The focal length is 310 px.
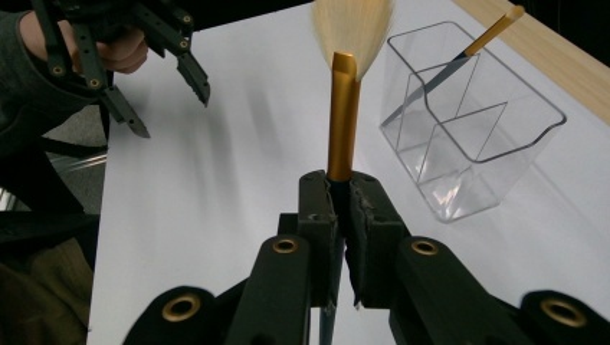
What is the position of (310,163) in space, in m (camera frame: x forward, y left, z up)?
(0.317, -0.006, 0.009)

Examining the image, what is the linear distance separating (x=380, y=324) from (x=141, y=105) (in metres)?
0.370

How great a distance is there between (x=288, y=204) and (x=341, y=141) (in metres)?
0.206

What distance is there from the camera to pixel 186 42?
0.815ft

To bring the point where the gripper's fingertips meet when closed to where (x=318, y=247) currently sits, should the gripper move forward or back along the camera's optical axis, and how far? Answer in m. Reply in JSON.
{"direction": "back", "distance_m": 0.036}

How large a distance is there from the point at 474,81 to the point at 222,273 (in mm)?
261

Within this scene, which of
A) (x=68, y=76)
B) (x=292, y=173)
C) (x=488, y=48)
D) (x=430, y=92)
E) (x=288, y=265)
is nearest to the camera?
(x=288, y=265)

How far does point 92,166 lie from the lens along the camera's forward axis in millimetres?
1185

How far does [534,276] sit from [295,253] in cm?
24.6

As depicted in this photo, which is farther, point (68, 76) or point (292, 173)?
point (292, 173)

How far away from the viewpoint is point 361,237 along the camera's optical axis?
7.7 cm

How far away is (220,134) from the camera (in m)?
0.354

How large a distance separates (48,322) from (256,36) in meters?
0.426

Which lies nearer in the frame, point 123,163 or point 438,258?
point 438,258

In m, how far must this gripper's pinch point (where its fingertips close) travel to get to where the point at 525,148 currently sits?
0.156

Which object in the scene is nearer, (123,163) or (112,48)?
(112,48)

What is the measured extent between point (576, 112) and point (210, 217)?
1.247 feet

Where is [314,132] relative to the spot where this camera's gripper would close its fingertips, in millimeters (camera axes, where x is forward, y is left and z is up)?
(227, -2, 49)

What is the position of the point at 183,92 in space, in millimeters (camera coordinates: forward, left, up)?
(405, 157, 103)

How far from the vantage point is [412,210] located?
0.898 ft

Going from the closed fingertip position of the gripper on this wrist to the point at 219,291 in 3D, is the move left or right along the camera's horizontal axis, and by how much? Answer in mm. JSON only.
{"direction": "left", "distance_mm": 78}

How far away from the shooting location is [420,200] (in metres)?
0.280

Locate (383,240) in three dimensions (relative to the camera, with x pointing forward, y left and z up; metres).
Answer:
(0.073, -0.018, -0.016)

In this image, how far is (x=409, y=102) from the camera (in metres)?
0.247

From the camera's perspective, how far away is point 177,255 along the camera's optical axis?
0.906 feet

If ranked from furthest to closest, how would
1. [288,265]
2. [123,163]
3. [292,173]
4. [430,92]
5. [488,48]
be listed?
[488,48], [123,163], [292,173], [430,92], [288,265]

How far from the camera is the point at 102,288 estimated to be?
0.266m
